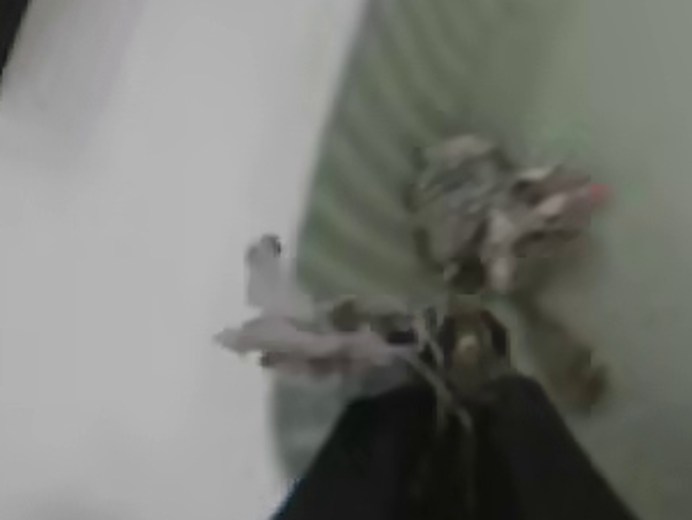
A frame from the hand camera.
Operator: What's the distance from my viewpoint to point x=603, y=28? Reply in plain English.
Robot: Point x=603, y=28 sits about 30.5 cm away.
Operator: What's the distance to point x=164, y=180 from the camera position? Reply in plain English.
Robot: Roughly 32.4 cm from the viewpoint.
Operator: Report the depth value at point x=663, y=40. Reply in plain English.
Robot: 30.2 cm.
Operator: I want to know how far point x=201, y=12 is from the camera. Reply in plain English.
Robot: 33.0 cm, roughly.
